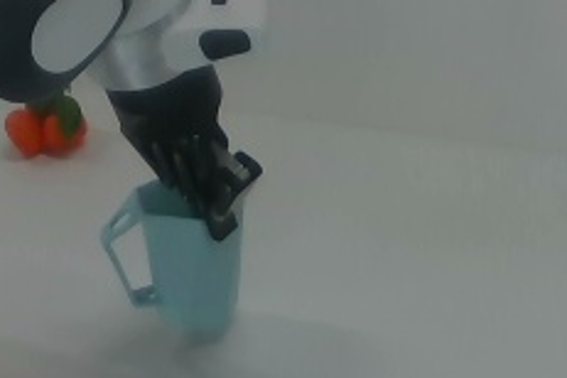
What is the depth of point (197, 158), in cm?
102.2
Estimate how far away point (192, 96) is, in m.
0.98
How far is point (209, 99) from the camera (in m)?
1.00
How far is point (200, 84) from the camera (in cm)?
98.5
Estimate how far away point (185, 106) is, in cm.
98.2
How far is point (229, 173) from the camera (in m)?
1.02
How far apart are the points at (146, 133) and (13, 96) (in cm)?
14.9
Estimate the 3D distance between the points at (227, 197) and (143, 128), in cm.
8.0
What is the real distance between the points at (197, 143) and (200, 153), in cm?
0.9
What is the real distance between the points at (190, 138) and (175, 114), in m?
0.03
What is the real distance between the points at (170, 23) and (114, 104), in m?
0.09
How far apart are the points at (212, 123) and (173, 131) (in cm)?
3.0
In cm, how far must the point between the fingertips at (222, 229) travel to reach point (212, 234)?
1.5
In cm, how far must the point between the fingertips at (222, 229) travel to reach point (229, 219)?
2.4
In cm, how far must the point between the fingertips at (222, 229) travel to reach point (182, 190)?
5.2
